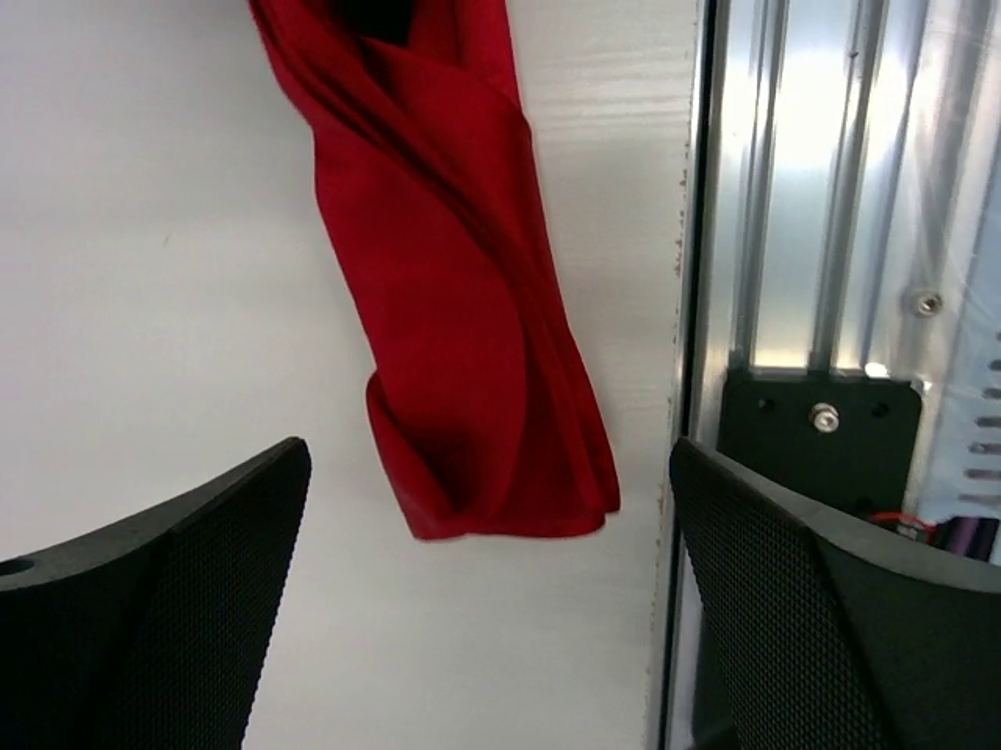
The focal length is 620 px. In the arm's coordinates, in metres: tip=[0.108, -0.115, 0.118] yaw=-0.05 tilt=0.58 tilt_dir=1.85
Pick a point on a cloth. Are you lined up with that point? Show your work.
Cloth: at (485, 417)
Where the gripper would land: (535, 356)
Gap right in the image: about -0.019 m
Gap up in the image: about -0.027 m
Image right, in the arm's axes = (cos(yaw), sin(yaw)) = (cos(-0.05), sin(-0.05)) = (0.999, -0.050)
Image up, in the arm's axes = (-sin(yaw), cos(yaw)) = (0.050, 0.999)
Move = gap right * image right + gap up * image up = -0.019 * (0.999, -0.050) + (-0.027) * (0.050, 0.999) = (-0.020, -0.026) m
New position = tip + move = (0.108, -0.115) + (-0.020, -0.026) = (0.088, -0.141) m
Distance to move = sqrt((-0.020)^2 + (-0.026)^2) = 0.033 m
Lined up (within 0.02 m)? 0.033 >= 0.02, so no
